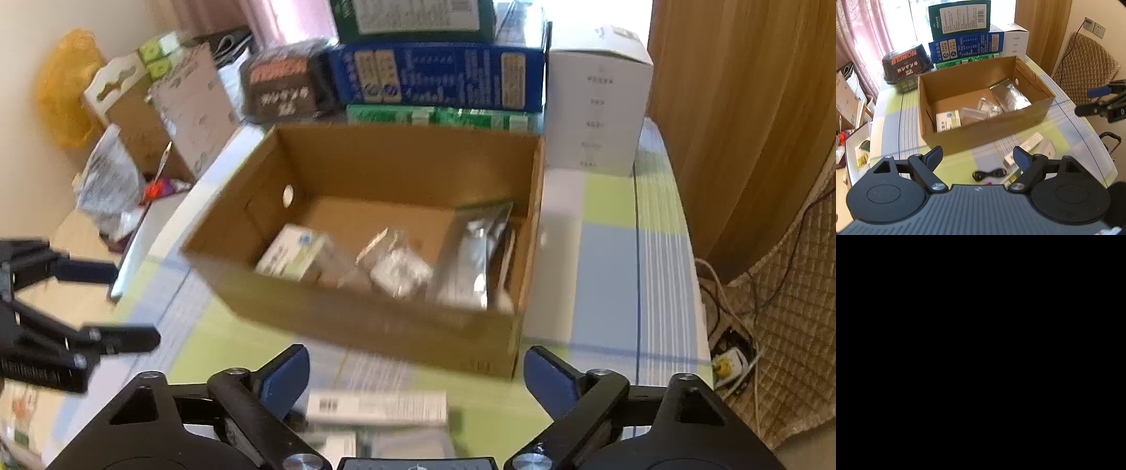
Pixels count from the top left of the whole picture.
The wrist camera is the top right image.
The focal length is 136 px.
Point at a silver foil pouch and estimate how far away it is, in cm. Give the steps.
Pixel: (1010, 96)
Edge pixels: (998, 103), (1018, 91)
Size in pixels = √((1018 − 998)² + (103 − 91)²) = 23 px
Actual size ≈ 7.7 cm
Depth = focal length × actual size ÷ size in pixels = 136 × 7.7 ÷ 23 = 45.5 cm
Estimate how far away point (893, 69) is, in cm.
39.0
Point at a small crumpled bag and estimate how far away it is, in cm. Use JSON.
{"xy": [990, 107], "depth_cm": 43.4}
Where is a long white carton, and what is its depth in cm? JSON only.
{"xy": [1031, 142], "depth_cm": 33.6}
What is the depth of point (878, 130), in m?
0.398
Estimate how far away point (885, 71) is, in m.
0.390
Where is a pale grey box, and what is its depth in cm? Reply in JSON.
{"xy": [1047, 150], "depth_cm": 31.0}
